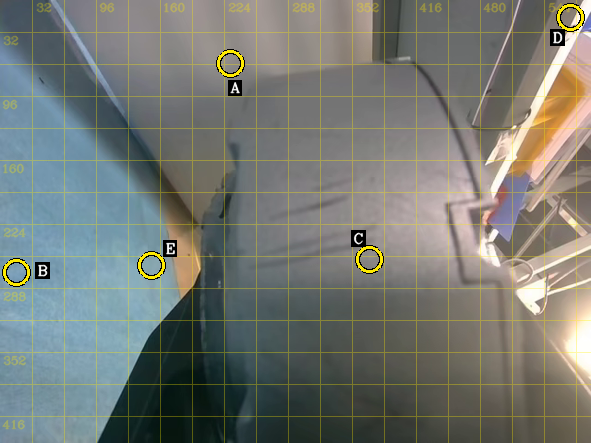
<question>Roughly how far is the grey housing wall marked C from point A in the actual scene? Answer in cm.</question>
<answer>69.4</answer>
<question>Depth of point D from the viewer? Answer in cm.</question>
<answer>31.6</answer>
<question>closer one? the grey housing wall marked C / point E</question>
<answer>grey housing wall marked C</answer>
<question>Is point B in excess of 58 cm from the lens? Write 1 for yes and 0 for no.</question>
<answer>0</answer>
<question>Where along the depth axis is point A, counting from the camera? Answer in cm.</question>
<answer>67.1</answer>
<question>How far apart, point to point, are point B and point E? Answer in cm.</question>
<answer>26.8</answer>
